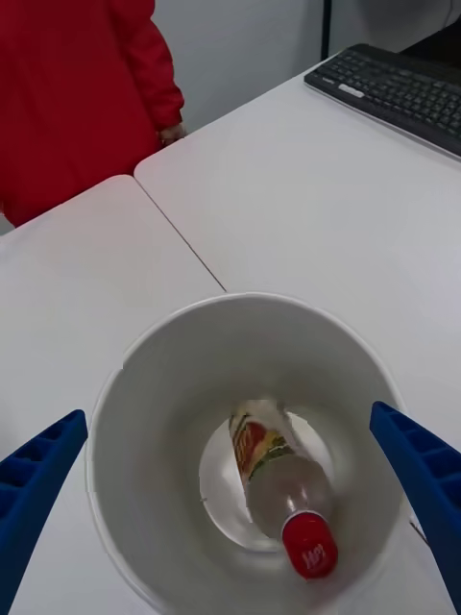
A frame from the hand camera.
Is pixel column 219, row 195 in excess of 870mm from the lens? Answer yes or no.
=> no
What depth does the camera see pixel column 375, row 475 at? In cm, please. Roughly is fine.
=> About 26cm.
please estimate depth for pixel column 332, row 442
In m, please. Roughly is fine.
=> 0.39m, roughly.
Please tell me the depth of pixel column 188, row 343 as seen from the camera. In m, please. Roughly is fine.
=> I'd say 0.31m.
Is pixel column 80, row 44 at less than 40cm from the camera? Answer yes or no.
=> no
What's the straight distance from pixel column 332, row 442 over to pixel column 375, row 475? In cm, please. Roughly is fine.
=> About 13cm, straight-line.
